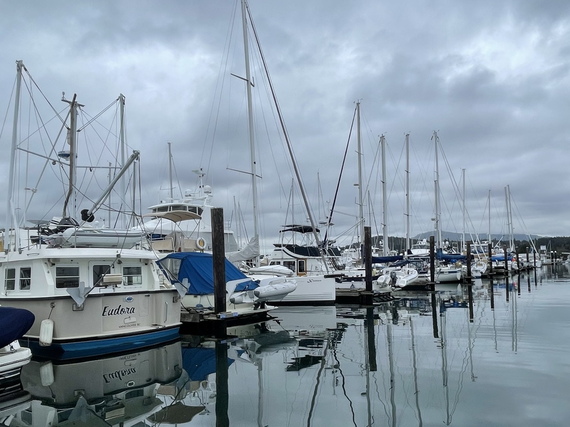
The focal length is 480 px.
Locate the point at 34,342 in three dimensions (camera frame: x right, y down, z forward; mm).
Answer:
(-6591, 3453, 12887)

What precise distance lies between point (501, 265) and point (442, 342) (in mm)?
58721

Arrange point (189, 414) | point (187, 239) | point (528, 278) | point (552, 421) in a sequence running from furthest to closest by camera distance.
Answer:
point (528, 278) → point (187, 239) → point (189, 414) → point (552, 421)

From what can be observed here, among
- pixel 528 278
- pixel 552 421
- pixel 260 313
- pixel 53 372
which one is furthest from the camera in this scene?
pixel 528 278

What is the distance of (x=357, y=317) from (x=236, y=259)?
6503mm

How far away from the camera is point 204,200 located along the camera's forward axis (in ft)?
88.2

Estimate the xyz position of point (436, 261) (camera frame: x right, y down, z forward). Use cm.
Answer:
(1637, 520, 5002)

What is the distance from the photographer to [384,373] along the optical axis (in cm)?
979

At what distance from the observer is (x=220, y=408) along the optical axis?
7.91 metres

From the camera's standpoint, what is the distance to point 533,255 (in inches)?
2564

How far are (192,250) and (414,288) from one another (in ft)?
64.9

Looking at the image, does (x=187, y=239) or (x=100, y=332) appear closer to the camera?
(x=100, y=332)

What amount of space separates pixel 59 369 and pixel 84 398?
9.62ft

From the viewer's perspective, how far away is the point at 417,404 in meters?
7.53

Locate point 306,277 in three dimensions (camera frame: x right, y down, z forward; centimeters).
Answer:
(118, 356, 2575)

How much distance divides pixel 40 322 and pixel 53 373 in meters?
2.22

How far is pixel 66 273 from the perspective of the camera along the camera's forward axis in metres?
13.2

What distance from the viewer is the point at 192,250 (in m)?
24.5

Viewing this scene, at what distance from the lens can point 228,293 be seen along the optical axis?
17718 mm

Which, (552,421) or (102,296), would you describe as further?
(102,296)

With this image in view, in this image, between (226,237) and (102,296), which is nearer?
(102,296)

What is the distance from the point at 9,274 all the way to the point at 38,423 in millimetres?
7950

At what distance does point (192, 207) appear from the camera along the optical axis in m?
26.1
